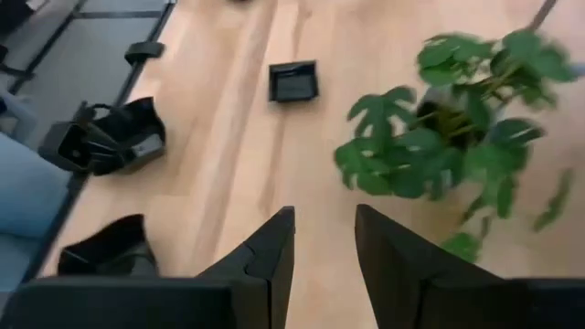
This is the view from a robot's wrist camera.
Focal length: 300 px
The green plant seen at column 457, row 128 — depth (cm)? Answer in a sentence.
The green plant seen at column 457, row 128 has a depth from the camera of 23.7 centimetres.

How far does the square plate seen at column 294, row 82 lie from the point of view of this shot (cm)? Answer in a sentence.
Along the camera's viewing axis, the square plate seen at column 294, row 82 is 37.8 centimetres out.

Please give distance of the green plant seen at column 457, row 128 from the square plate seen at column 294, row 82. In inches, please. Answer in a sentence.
The square plate seen at column 294, row 82 lies at a distance from the green plant seen at column 457, row 128 of about 8.2 inches.

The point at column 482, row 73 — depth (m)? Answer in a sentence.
The depth of the point at column 482, row 73 is 0.213 metres.

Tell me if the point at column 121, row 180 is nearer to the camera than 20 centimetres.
No

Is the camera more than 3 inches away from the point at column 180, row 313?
No

